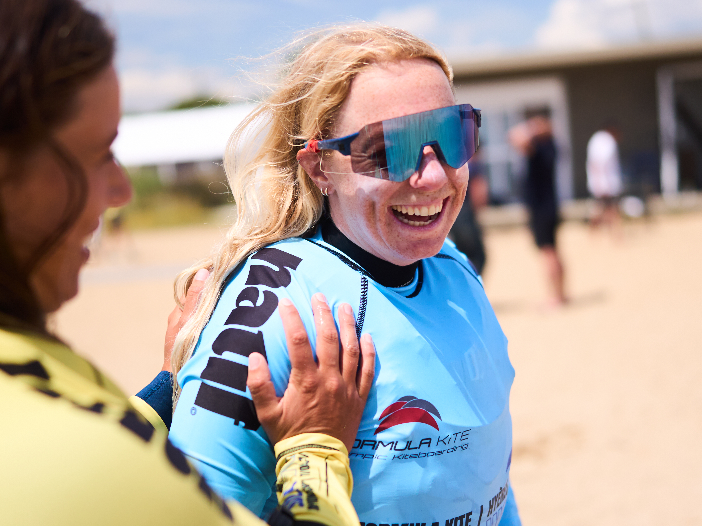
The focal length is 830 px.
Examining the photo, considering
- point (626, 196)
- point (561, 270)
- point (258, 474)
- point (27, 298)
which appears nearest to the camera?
point (27, 298)

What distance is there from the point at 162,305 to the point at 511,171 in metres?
12.3

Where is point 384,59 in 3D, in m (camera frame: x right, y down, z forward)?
(0.06, -0.38, 1.56)

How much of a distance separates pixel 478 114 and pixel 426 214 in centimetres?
29

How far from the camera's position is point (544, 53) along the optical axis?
68.1ft

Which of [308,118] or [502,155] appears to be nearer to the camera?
[308,118]

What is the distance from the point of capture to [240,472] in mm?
1268

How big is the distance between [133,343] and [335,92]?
8.52 m

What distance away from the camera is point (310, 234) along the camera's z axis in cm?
167

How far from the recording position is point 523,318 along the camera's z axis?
940 centimetres

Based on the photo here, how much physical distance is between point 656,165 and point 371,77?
2091 cm

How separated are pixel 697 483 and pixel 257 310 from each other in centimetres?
399

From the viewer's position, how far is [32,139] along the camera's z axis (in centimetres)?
82

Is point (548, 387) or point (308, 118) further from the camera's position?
point (548, 387)

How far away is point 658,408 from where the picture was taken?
5878 mm

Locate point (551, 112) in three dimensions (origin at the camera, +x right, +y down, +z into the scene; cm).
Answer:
(524, -391, 2157)

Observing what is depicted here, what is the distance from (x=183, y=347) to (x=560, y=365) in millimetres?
6184

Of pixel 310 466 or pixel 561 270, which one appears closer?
pixel 310 466

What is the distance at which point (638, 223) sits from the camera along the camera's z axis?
57.5 feet

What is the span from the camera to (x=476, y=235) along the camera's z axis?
253 inches

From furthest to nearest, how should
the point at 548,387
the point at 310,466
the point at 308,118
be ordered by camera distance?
the point at 548,387 > the point at 308,118 > the point at 310,466

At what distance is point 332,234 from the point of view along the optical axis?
1641 millimetres

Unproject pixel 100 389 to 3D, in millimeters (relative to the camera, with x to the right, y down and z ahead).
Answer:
(-261, 132, 867)
